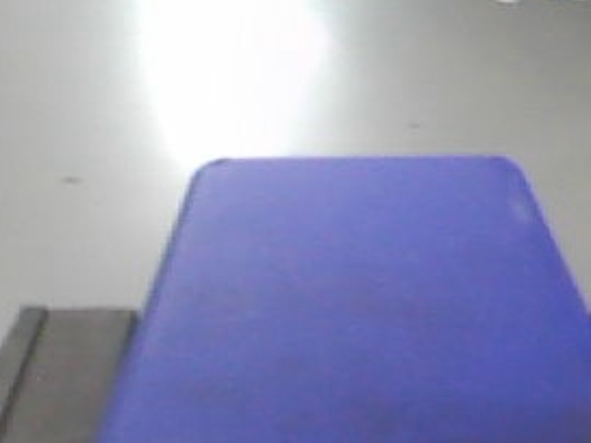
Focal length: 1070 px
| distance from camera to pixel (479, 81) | 2.69m |
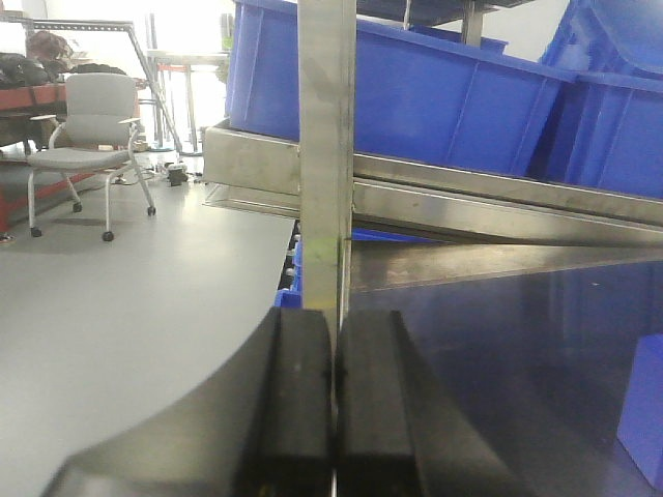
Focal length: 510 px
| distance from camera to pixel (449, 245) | 0.63m |
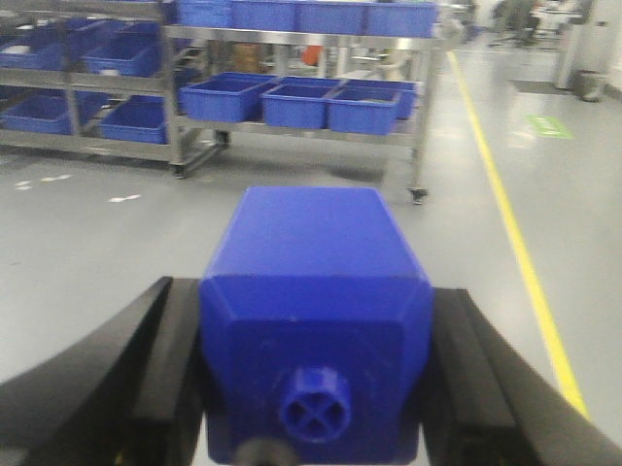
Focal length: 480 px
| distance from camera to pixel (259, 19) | 2.46m |
